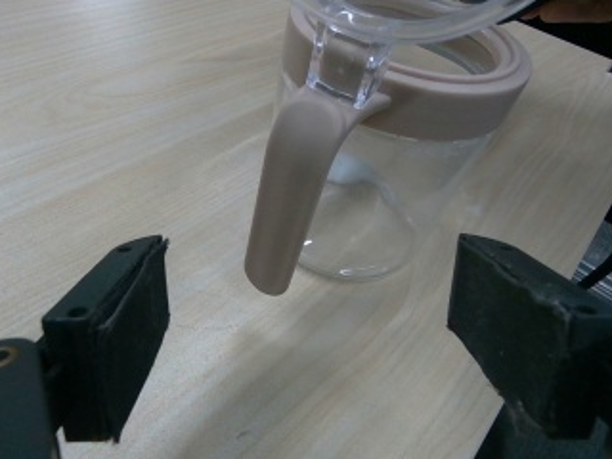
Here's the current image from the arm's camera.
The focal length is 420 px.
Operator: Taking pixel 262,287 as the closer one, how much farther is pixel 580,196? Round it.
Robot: Subtracting the depth of pixel 262,287 from that of pixel 580,196 gives 5 inches.
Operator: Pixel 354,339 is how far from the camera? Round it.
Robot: Pixel 354,339 lies at roughly 6 inches from the camera.
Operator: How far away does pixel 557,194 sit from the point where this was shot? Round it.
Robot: Judging by eye, pixel 557,194 is 10 inches from the camera.
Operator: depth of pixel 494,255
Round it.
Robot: Pixel 494,255 sits 3 inches from the camera.
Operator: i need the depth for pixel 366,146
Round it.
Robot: Pixel 366,146 is at a depth of 5 inches.
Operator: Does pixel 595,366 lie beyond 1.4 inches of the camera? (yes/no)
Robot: Yes.
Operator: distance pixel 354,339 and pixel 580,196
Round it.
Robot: The distance separating pixel 354,339 and pixel 580,196 is roughly 7 inches.
